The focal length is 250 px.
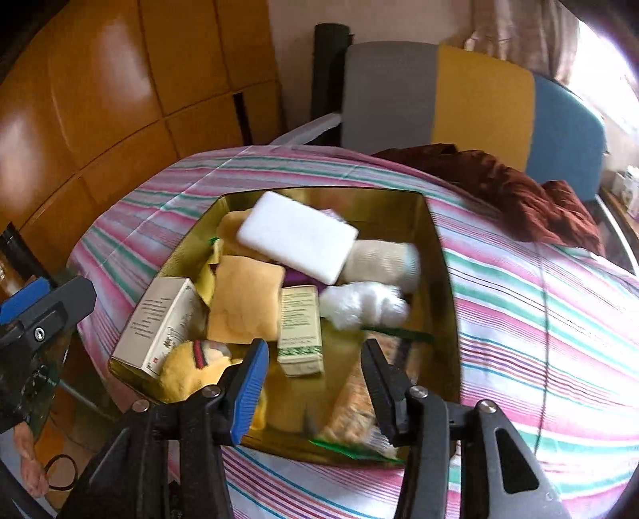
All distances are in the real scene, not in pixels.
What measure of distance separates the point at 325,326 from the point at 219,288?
0.09 m

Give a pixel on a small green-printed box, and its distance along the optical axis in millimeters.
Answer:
[300,327], 177 millimeters

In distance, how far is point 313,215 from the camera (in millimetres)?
218

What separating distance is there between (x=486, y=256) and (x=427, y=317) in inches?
5.98

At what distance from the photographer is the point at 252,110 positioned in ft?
2.98

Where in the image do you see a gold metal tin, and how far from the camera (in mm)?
[443, 279], 183 mm

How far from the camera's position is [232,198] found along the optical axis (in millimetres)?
310

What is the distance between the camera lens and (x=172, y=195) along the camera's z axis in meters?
0.46

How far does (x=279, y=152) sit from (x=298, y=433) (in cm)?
56.0

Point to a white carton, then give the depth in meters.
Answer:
(157,323), 0.170 meters

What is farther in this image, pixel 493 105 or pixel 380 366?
pixel 493 105

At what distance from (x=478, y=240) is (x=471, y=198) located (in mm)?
111

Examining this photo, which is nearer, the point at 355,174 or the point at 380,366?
the point at 380,366

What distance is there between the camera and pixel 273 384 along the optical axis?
0.588ft

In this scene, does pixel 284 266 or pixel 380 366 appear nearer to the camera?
pixel 380 366

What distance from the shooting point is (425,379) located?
0.16 metres

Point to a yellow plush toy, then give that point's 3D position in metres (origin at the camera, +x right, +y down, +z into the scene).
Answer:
(191, 367), at (-0.082, 0.062, 0.139)

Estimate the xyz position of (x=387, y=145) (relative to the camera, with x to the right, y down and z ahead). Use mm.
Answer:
(270, -475, 802)

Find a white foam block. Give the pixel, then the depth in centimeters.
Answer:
[297,239], 20.9 centimeters

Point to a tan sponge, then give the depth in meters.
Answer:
[243,303], 0.180 meters

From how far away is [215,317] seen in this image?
176 mm

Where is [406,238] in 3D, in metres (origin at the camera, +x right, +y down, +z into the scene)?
(0.109, -0.041, 0.280)

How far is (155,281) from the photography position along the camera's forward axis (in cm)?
20.7
